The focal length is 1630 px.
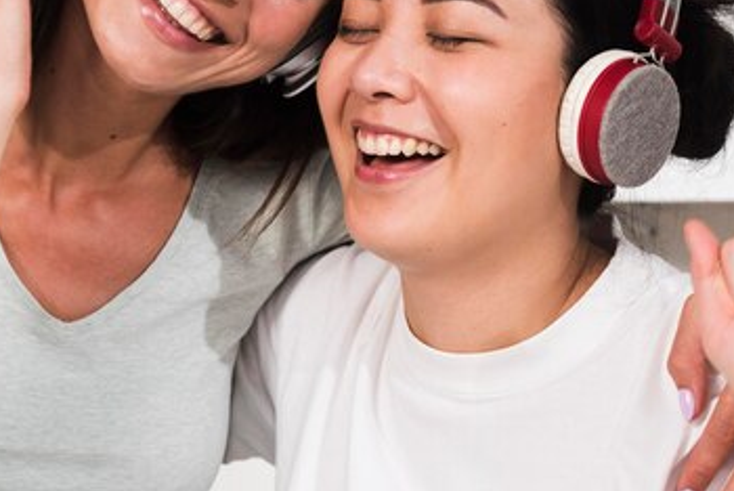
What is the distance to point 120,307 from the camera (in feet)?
4.35

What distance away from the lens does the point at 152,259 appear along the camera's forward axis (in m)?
1.35

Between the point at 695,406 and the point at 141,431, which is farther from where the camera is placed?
the point at 141,431

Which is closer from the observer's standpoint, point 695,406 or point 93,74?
point 695,406

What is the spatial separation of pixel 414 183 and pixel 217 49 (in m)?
0.20

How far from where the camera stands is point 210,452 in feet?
4.56

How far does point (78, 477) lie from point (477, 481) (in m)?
0.34

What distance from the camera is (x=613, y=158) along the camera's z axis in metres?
1.12

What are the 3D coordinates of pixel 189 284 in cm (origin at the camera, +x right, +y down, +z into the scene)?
(-15, 3, 135)

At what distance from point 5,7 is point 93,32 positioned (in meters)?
0.08

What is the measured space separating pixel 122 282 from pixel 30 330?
0.09 metres

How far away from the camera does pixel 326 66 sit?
122 centimetres

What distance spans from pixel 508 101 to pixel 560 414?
0.74ft

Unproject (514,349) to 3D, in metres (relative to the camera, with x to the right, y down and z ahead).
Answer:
(0.11, 0.08, 1.20)

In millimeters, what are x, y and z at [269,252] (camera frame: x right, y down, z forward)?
(-83, 6, 1381)

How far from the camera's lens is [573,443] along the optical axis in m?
1.16

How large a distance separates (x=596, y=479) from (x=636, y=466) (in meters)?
0.03

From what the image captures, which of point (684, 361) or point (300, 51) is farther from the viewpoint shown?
point (300, 51)

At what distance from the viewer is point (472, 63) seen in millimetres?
1158

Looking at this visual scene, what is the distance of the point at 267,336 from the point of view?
4.64ft

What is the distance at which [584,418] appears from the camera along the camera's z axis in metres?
1.17
